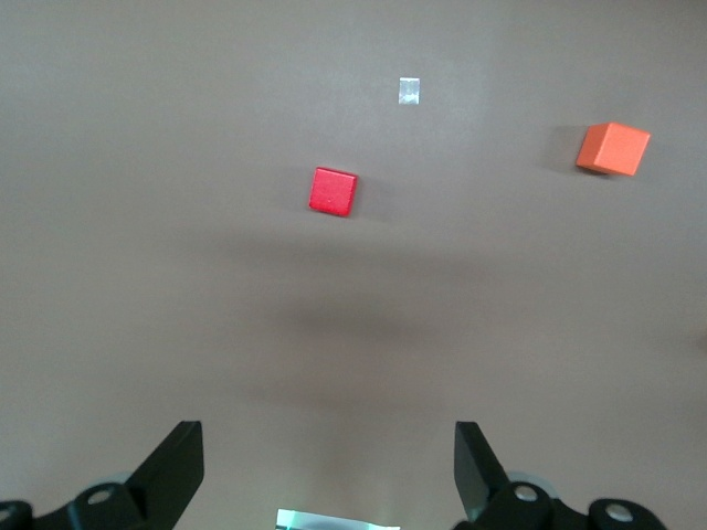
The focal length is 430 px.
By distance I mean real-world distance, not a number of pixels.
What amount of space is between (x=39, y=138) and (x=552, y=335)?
2.390 ft

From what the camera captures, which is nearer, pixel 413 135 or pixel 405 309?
pixel 413 135

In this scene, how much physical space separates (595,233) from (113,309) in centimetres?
66.5

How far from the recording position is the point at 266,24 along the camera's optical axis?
1.651 ft

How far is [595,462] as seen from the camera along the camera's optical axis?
63.5 cm

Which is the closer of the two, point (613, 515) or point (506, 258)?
point (613, 515)

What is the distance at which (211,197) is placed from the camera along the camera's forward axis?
55.8 centimetres

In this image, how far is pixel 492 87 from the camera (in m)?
0.511

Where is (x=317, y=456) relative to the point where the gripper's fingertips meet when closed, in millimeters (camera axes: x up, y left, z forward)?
(-223, 50, 486)

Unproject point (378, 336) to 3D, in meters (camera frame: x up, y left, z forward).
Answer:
(-0.093, -0.030, 0.597)

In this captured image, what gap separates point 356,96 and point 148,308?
0.404 m

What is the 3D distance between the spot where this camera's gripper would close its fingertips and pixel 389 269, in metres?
0.417

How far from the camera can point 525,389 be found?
60.9 centimetres

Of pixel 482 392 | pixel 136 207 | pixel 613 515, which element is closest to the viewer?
pixel 613 515

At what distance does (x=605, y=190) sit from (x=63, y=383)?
807 mm

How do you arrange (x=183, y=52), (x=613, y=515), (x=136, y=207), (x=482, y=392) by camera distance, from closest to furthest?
(x=613, y=515), (x=183, y=52), (x=136, y=207), (x=482, y=392)

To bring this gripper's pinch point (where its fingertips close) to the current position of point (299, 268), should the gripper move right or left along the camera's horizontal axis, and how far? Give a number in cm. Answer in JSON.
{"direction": "left", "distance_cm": 6.7}

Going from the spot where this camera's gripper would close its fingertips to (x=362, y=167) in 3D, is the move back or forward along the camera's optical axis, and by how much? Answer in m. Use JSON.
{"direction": "forward", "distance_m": 0.376}

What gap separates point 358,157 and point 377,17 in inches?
6.34

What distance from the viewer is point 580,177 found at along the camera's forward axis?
53.3 centimetres

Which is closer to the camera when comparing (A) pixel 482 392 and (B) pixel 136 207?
(B) pixel 136 207

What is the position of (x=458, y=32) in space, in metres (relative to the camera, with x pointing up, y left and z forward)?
(0.278, -0.119, 0.497)

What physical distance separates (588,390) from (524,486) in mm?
590

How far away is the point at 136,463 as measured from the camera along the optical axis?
0.667 m

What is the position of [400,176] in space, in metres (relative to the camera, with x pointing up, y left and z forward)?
(0.118, -0.055, 0.542)

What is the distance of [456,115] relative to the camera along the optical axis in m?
0.521

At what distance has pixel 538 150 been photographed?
52.7 centimetres
